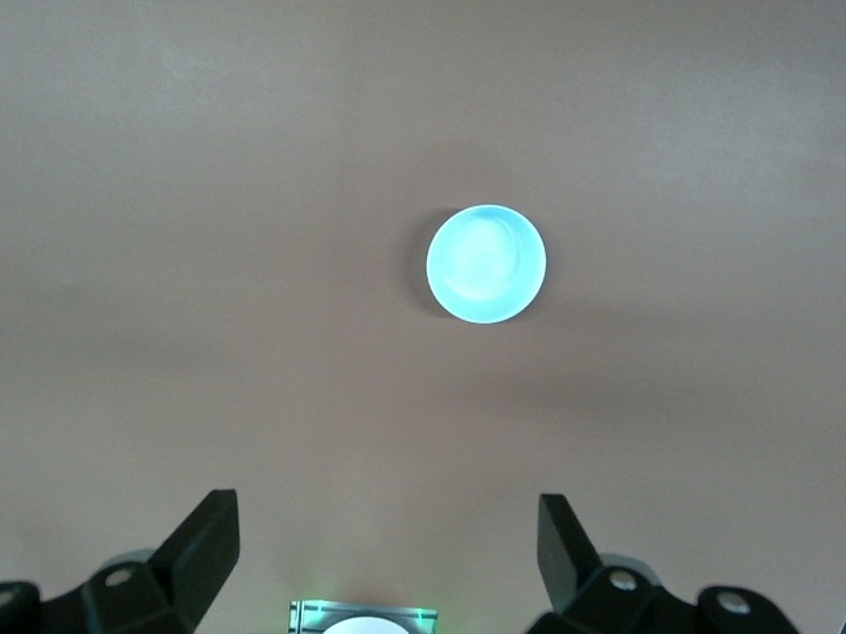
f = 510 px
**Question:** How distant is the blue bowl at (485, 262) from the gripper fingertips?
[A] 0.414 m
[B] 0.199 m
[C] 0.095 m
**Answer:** A

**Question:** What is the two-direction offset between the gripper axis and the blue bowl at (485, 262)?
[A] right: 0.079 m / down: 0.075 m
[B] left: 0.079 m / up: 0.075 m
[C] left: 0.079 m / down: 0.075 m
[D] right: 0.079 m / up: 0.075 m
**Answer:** D

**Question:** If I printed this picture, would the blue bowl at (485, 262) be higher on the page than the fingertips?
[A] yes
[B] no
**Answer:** A

